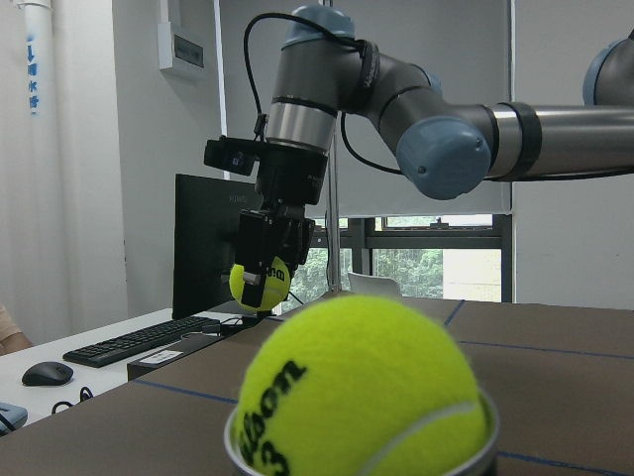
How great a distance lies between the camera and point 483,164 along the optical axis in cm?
43.1

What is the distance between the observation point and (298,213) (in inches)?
19.93

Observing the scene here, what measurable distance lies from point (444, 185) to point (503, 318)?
72.7 centimetres

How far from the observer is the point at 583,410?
592 millimetres

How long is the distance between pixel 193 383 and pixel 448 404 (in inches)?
25.18

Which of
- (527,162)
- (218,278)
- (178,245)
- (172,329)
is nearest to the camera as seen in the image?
(527,162)

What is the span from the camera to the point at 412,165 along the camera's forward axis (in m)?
0.44

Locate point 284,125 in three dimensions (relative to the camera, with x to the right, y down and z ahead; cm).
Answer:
(-3.4, -11.9, 47.9)

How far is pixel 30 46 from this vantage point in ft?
7.07

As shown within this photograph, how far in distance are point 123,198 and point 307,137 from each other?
196.8cm

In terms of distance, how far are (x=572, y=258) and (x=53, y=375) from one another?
7.078 ft

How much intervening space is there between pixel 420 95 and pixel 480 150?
8.7cm

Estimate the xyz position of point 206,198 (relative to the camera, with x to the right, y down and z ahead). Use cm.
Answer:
(-25.8, -9.6, 107.5)

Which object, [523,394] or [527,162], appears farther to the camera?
[523,394]

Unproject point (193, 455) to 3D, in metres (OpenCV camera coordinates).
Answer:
(-0.136, 0.238, 0.507)

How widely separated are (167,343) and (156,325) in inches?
5.85

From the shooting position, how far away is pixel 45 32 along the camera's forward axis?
2.17m

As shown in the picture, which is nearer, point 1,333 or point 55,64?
point 1,333

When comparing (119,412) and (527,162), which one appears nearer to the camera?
(527,162)

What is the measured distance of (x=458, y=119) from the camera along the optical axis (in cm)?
43.4

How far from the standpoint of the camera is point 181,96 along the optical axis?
257.7 centimetres

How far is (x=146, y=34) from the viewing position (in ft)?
7.65

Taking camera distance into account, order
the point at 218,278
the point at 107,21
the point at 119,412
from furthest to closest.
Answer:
1. the point at 107,21
2. the point at 218,278
3. the point at 119,412
